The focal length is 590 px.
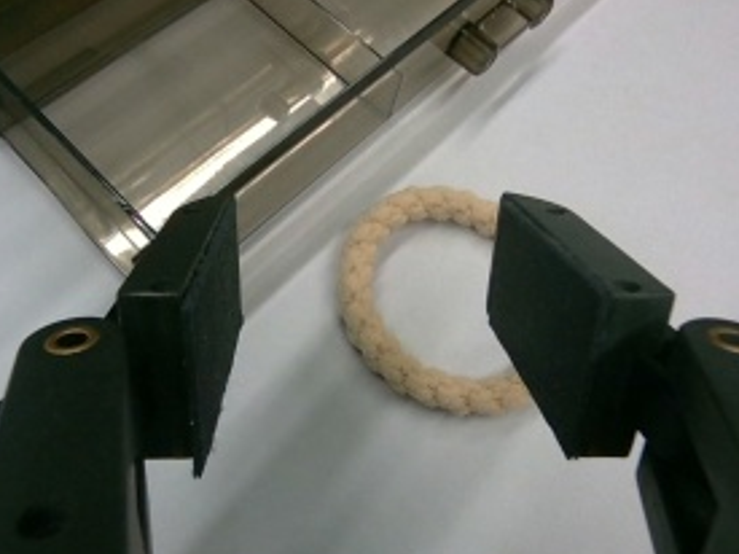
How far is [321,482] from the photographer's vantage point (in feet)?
0.411

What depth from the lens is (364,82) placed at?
0.129 meters

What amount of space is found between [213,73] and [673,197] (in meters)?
0.131

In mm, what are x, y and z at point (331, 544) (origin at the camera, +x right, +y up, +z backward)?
(-8, -55, -121)

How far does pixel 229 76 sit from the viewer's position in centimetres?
16.0

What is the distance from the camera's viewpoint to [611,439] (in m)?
0.081

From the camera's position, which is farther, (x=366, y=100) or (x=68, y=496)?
(x=366, y=100)

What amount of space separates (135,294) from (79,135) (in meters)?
0.099

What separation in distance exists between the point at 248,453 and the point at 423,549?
42mm

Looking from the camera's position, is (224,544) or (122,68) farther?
(122,68)

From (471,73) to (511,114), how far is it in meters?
0.020

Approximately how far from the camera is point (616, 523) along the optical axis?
130mm

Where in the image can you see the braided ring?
(425, 305)

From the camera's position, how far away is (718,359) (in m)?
0.068

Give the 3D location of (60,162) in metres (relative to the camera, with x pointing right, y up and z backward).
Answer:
(-0.073, 0.027, -0.131)

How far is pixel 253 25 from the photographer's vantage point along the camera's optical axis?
167 millimetres

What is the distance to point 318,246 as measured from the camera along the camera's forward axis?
0.481ft

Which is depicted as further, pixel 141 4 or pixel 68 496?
pixel 141 4
